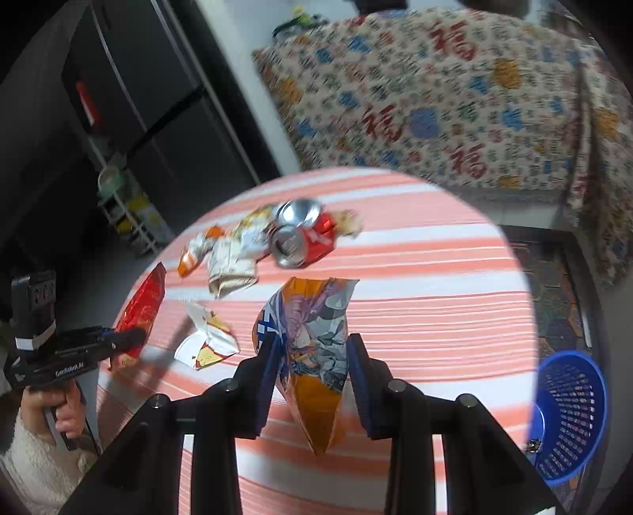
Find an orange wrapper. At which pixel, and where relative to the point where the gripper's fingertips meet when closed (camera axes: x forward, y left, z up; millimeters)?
[194, 256], offset (239, 193, 66)

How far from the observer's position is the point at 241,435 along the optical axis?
0.203 feet

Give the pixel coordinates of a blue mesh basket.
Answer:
[570, 412]

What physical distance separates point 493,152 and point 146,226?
198.6 cm

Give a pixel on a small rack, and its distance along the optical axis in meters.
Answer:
(131, 214), 1.474 meters

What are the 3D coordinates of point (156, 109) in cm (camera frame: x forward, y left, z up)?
(64.2, 60.7, 64.1)

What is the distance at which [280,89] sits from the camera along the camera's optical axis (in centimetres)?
56.0

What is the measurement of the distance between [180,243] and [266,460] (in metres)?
0.47

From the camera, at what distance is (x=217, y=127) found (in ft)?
2.18

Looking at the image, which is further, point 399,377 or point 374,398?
point 399,377

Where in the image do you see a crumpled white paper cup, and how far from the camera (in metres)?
(232, 266), 0.295 metres

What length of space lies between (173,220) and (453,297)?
4.535ft

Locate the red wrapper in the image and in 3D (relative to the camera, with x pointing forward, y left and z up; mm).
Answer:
(141,309), at (178, 152, -32)

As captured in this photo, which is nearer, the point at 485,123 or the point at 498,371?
the point at 498,371

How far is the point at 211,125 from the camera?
2.184ft

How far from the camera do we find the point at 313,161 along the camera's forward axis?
2.416ft

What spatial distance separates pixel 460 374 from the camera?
6.23 inches

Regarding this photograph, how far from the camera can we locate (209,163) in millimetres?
797

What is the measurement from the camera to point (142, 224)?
58.37 inches

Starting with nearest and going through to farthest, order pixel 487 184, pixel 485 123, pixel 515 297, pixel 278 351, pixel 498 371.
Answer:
pixel 278 351 → pixel 498 371 → pixel 515 297 → pixel 485 123 → pixel 487 184

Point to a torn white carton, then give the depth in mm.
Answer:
(208, 343), 263 mm

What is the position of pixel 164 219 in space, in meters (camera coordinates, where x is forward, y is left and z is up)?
(1.219, 0.860, 0.322)

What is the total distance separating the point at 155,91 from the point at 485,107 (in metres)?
1.08
